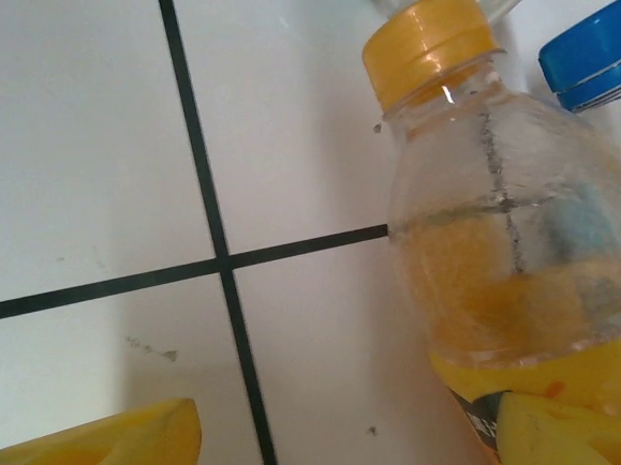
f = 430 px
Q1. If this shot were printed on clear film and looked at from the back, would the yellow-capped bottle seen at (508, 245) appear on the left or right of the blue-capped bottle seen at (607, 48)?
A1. Right

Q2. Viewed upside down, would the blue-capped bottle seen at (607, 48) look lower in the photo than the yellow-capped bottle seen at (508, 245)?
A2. Yes

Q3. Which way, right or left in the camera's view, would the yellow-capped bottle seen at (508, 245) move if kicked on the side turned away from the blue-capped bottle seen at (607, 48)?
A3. Right

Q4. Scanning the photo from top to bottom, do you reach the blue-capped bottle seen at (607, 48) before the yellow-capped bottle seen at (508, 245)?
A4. Yes

